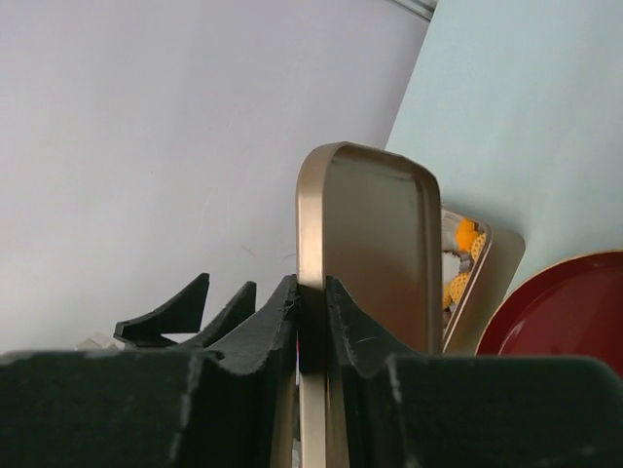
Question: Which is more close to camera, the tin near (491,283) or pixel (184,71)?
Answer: The tin near (491,283)

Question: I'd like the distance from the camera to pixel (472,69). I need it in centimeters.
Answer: About 61.7cm

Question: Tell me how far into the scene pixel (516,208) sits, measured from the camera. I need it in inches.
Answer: About 18.5in

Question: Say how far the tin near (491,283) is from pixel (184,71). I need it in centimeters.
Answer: About 65.3cm

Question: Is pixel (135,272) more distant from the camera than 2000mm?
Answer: No

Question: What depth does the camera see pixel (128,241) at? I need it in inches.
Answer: About 31.0in

